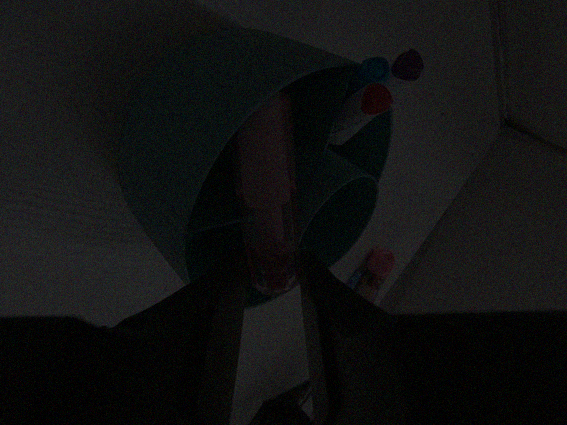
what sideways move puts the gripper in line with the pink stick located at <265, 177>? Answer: left by 0.2 cm
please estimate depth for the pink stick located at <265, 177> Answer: 13.7 cm
